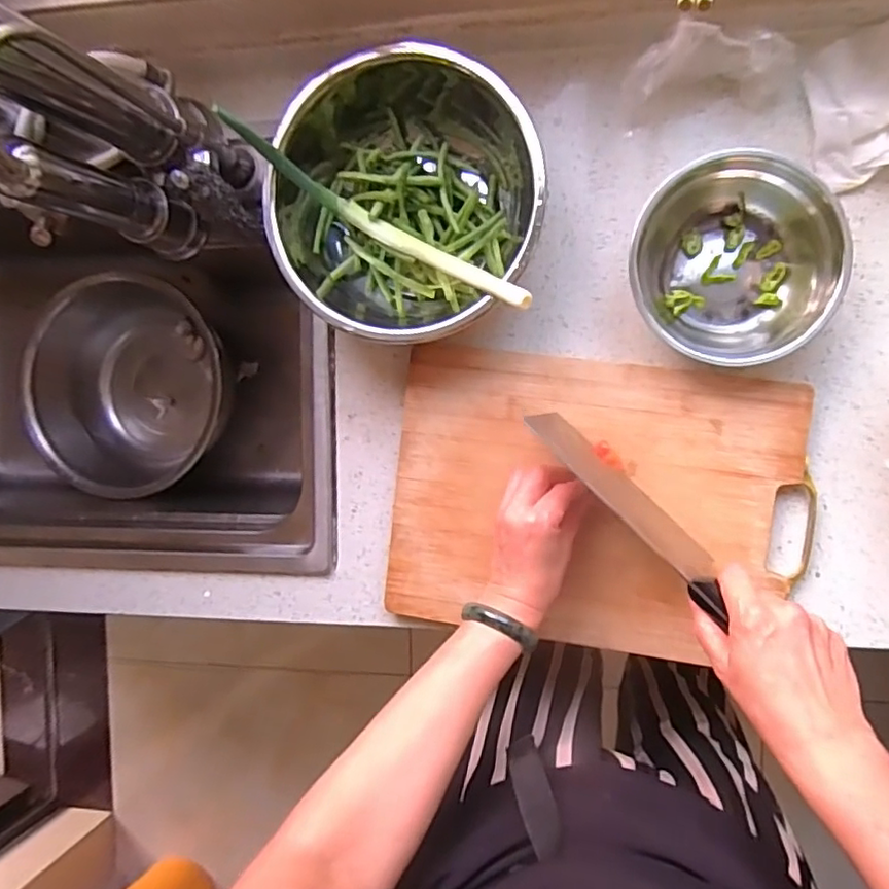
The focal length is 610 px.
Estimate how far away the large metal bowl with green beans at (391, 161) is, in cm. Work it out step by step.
Endpoints: (402, 42), (402, 343)
True size ≈ 25.9 cm
Apparent size = 343 − 42 = 301 px
Distance from the camera = focal length × true size / apparent size = 610 × 25.9 / 301 = 52.5 cm
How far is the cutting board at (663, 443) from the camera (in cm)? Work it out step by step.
Endpoints: (395, 486), (813, 527)
True size ≈ 37.9 cm
Apparent size = √((813 − 395)² + (527 − 486)²) = 420 px
Distance from the camera = focal length × true size / apparent size = 610 × 37.9 / 420 = 55.0 cm
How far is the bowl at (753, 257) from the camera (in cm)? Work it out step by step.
Endpoints: (628, 257), (852, 257)
True size ≈ 18.7 cm
Apparent size = 852 − 628 = 224 px
Distance from the camera = focal length × true size / apparent size = 610 × 18.7 / 224 = 50.9 cm
